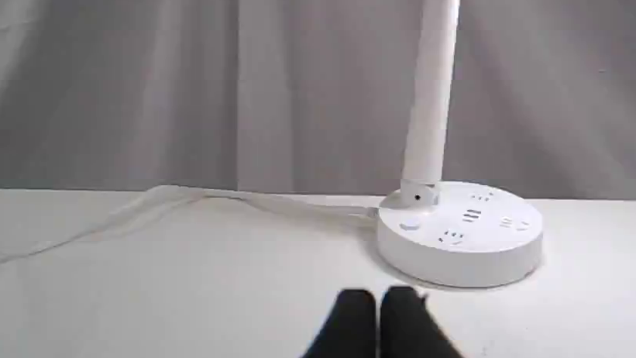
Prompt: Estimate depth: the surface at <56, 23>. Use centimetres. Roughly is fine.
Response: about 145 cm

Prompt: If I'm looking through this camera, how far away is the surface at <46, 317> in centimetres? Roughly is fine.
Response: about 53 cm

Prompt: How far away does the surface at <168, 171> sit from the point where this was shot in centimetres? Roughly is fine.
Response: about 149 cm

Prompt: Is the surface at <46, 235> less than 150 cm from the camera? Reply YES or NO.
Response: YES

